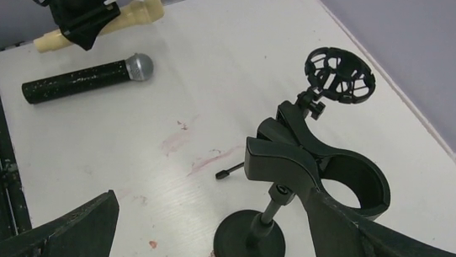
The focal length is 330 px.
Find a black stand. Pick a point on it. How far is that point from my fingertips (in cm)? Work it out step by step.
Where the fingertips would meet: pixel (212, 198), depth ≈ 14.9 cm
Black stand: pixel (254, 231), depth ≈ 40.3 cm
Ahead = object depth - fingertip depth = 40.3 - 14.9 = 25.4 cm
Right of the fingertips ≈ 4.1 cm
Down from the fingertips ≈ 7.3 cm
Straight-line distance = √(ahead² + right² + down²) = √(25.4² + 4.1² + 7.3²) = 26.7 cm
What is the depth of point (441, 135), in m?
0.62
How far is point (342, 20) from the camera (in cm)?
74.6
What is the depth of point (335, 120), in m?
0.62
